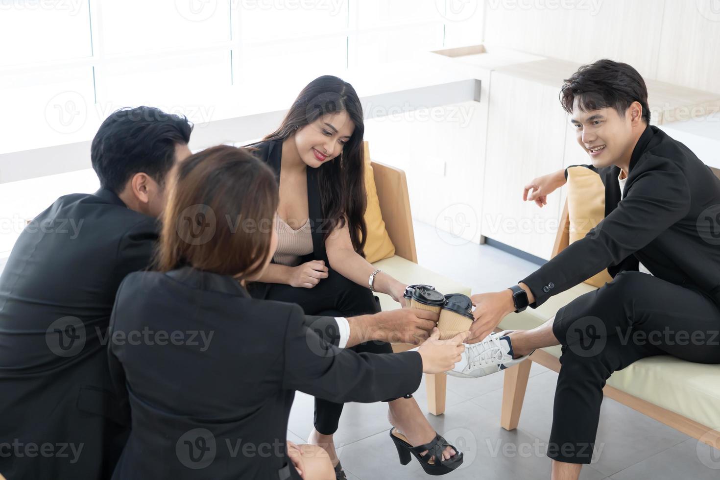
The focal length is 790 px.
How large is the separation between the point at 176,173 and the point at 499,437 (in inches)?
65.4

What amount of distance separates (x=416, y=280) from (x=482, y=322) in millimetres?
617

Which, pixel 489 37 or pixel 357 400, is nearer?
pixel 357 400

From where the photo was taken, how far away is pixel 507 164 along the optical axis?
4.09 meters

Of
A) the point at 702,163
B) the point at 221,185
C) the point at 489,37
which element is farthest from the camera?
the point at 489,37

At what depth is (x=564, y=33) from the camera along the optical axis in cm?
414

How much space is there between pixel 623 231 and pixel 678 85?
1.92m

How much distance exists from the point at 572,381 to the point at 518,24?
8.84 feet

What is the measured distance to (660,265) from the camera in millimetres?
2297

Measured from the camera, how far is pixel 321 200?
246cm

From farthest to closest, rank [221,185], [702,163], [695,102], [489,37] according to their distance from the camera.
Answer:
1. [489,37]
2. [695,102]
3. [702,163]
4. [221,185]

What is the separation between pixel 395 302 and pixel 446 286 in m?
0.25

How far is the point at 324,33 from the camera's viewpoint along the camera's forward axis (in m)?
4.64

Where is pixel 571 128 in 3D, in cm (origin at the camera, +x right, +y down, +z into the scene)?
(98, -52, 369)

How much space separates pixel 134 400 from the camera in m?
1.42

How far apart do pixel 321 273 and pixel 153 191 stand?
73cm

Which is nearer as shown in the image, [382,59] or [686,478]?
[686,478]

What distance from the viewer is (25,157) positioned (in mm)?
2955

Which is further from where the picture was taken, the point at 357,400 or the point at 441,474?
the point at 441,474

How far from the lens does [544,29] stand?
4.22 meters

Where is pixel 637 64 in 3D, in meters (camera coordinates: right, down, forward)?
(1.36, -0.86, 3.90)

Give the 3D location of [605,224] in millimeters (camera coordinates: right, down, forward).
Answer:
(677, -44, 2189)

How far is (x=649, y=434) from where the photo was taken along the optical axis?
8.89 feet
